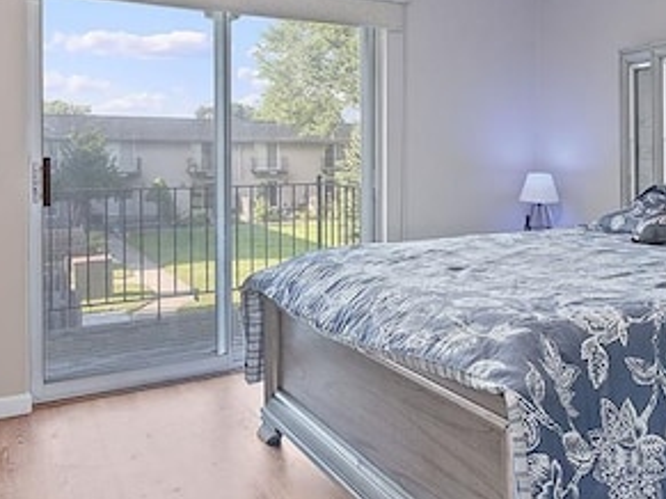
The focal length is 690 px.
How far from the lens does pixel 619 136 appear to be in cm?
403

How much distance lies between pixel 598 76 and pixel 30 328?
3.50 m

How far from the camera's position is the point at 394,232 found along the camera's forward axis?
431 centimetres

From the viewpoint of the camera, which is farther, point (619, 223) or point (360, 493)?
point (619, 223)

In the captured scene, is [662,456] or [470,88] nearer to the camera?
[662,456]

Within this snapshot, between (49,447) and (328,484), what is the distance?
4.03ft

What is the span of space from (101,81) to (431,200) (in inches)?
81.3

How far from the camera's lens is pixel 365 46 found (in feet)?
13.7

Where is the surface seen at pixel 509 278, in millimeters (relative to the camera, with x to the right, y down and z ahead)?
(603, 90, 2315)

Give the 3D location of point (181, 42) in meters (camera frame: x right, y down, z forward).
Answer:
(-0.81, -1.14, 3.73)

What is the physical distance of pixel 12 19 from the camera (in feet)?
10.8

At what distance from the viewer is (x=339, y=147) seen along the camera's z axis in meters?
4.22

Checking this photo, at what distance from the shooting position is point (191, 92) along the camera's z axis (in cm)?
379

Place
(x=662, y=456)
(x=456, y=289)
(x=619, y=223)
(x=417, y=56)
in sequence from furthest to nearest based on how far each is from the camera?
1. (x=417, y=56)
2. (x=619, y=223)
3. (x=456, y=289)
4. (x=662, y=456)

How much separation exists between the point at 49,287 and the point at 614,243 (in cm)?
277

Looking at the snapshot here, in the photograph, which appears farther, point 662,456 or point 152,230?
point 152,230

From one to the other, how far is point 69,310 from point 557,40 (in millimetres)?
3419

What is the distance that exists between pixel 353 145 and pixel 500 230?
1.24m

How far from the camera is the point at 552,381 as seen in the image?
1.56m

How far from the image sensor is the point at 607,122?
13.6 ft

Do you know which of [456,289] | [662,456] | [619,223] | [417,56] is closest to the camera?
[662,456]

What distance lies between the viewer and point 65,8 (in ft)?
11.4

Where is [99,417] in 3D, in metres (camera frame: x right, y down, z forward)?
(-1.05, 0.74, 3.41)
